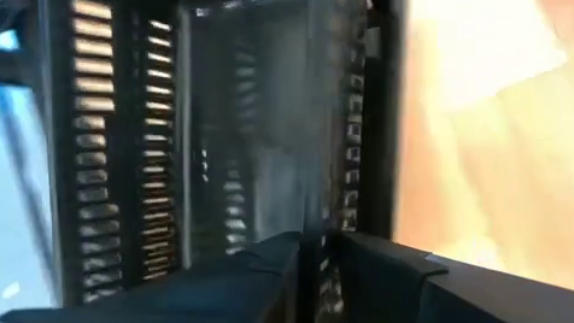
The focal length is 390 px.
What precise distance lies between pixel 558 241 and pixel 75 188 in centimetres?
19.0

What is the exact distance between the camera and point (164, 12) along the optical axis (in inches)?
7.18

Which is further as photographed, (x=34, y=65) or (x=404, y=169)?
(x=34, y=65)

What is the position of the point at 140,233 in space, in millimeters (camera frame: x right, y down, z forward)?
(-65, 32, 172)

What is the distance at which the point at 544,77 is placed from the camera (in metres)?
0.155

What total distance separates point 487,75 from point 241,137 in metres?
0.109

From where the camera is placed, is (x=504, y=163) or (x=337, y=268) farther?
(x=504, y=163)

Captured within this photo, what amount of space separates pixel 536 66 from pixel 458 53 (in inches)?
1.17

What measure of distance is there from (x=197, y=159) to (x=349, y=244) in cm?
11.4

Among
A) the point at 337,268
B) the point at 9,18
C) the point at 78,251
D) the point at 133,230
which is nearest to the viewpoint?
the point at 337,268

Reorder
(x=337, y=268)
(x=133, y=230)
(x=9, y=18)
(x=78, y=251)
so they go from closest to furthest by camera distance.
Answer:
1. (x=337, y=268)
2. (x=78, y=251)
3. (x=133, y=230)
4. (x=9, y=18)

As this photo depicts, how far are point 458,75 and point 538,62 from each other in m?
0.029

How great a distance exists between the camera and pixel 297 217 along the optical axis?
0.174 metres

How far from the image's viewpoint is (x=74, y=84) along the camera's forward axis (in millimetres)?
149

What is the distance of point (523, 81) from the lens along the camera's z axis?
15.8 centimetres

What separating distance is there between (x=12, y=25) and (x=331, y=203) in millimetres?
256

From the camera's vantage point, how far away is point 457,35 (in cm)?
16.8

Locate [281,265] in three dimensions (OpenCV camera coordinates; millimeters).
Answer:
(-1, 20, 75)

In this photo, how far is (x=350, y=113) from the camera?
4.76 inches

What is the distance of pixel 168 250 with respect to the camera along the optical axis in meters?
0.183

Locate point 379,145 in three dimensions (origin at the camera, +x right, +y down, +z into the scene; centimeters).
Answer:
(3.3, -0.6, 14.1)

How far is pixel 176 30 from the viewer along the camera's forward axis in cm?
18.8

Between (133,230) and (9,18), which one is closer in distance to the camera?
(133,230)
